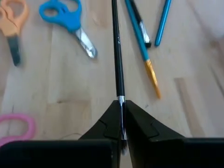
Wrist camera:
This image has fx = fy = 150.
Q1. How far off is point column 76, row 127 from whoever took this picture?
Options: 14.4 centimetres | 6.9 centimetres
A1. 14.4 centimetres

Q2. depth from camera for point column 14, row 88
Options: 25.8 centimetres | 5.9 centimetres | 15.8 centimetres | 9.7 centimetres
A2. 15.8 centimetres

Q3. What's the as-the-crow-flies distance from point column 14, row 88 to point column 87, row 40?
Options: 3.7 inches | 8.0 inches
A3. 3.7 inches

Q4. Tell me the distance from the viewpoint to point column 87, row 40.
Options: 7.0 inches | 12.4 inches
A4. 7.0 inches

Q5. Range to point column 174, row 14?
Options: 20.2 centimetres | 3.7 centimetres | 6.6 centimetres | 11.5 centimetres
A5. 20.2 centimetres

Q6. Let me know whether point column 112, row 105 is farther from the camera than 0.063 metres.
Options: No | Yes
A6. Yes

